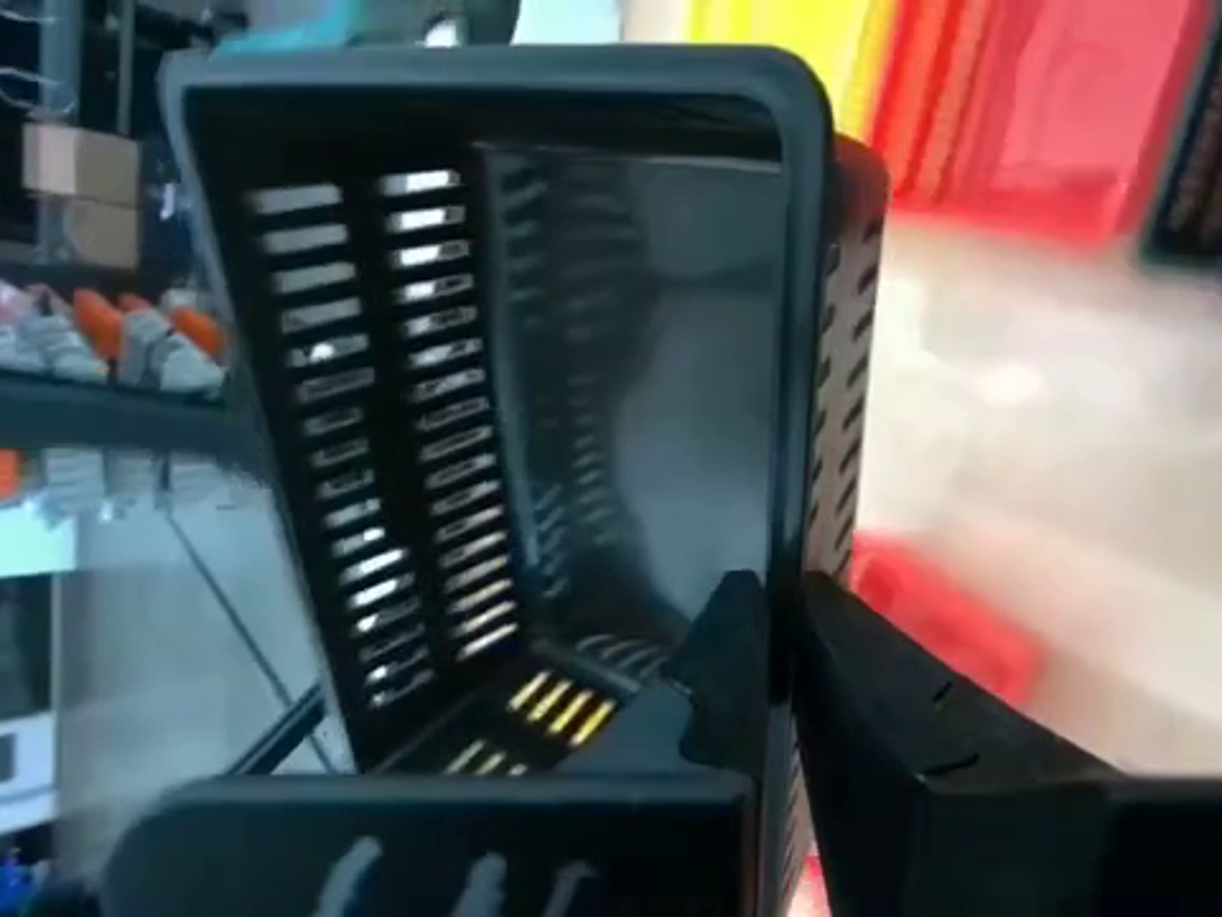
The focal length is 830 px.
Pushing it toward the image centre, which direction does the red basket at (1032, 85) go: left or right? left
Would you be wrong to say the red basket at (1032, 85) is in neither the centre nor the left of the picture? no
